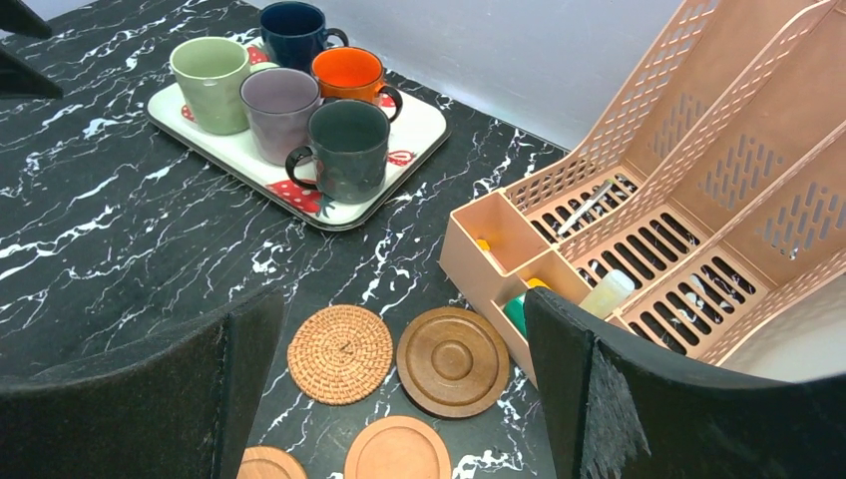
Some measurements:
What distance separates the wicker coaster at 342,344 from the camera, in cm? No need to be exact. Return JSON. Answer: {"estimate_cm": 42}
Please say if the wicker coaster at 342,344 is on the left or right of the tool. Return JSON. Answer: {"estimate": "left"}
